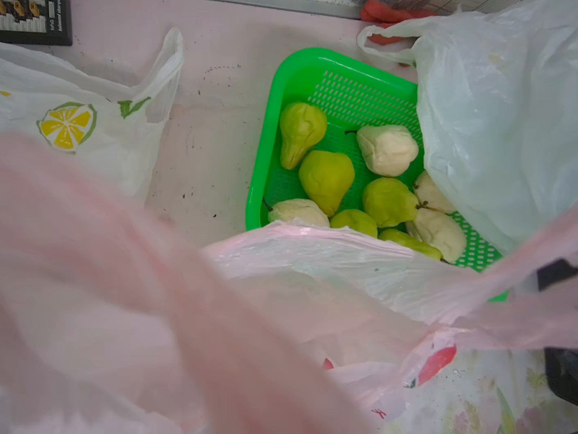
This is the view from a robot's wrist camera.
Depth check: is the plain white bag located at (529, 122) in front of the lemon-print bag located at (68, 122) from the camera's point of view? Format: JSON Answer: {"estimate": false}
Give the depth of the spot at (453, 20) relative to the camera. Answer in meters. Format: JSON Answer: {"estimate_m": 0.386}
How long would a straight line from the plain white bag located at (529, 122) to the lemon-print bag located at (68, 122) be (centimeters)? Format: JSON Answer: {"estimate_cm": 53.3}
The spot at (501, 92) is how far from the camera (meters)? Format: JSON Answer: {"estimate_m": 0.391}
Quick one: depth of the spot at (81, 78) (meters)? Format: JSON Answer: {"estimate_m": 0.296}
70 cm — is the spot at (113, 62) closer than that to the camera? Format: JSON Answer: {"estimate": true}
